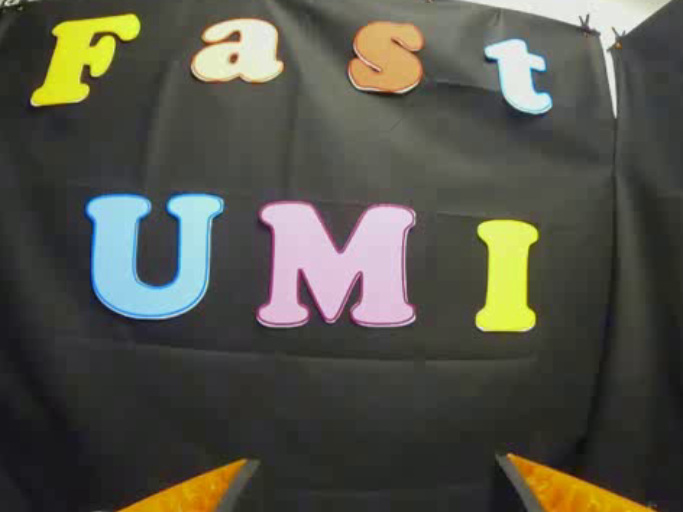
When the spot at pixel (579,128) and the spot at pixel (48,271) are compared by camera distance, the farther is the spot at pixel (579,128).
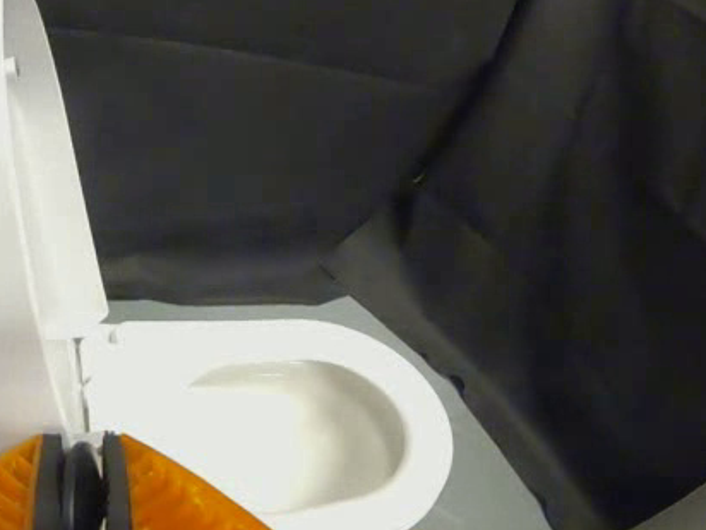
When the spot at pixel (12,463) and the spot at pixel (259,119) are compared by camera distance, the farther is the spot at pixel (259,119).
